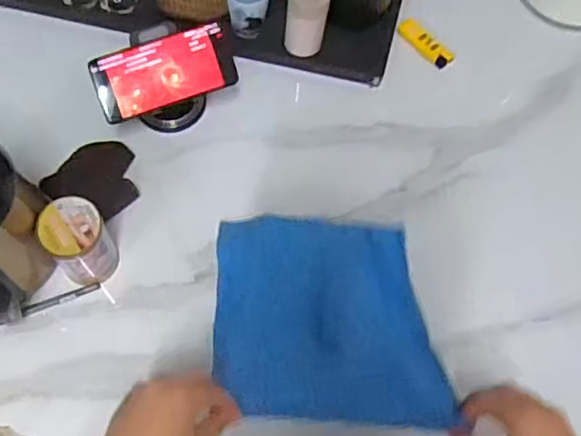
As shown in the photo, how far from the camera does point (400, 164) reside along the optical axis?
0.766 m

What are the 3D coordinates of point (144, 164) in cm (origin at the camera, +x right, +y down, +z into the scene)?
(-18.2, -6.6, 74.1)

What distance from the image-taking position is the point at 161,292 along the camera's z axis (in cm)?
69.3

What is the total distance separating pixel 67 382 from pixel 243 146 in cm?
36.2

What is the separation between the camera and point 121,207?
712 mm

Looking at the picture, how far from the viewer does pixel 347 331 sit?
607 mm

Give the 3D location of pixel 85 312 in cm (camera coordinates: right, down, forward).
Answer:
(-23.9, 11.0, 67.7)

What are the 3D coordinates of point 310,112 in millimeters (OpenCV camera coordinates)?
(24, -136, 800)

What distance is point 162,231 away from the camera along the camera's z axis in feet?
2.365

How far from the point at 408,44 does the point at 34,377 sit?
2.044ft

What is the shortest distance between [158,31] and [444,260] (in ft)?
1.412

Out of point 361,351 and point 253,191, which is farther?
point 253,191

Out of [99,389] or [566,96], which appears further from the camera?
[566,96]

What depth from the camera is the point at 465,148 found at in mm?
769

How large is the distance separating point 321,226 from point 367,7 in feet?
0.960

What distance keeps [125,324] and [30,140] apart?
31.5 centimetres

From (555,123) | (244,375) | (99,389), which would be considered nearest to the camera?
(244,375)

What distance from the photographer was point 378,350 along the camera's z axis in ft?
1.942

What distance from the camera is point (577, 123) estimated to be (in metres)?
0.836

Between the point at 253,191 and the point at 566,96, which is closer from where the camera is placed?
the point at 253,191

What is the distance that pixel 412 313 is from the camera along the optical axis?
2.061 feet

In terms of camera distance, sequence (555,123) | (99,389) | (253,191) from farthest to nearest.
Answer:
(555,123), (253,191), (99,389)

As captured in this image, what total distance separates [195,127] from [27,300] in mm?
299
